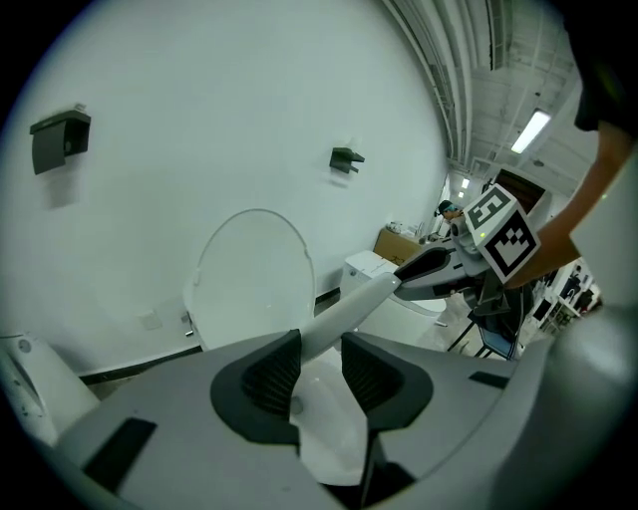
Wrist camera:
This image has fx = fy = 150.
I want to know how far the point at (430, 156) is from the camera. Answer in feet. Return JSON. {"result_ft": 5.6}
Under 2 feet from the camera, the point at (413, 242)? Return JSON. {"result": false}
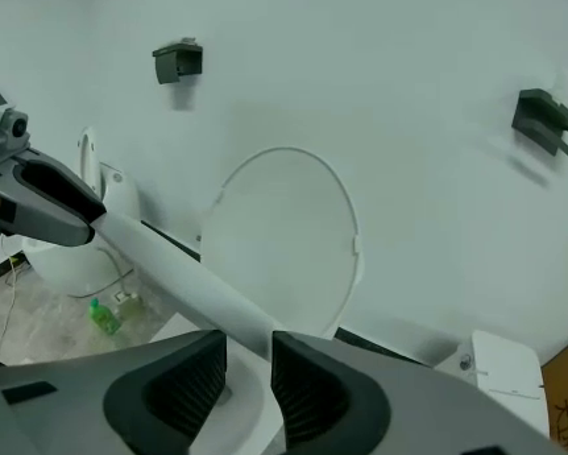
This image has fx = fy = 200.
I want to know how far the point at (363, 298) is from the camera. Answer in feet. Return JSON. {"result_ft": 2.5}
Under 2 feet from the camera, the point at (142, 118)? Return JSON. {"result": false}
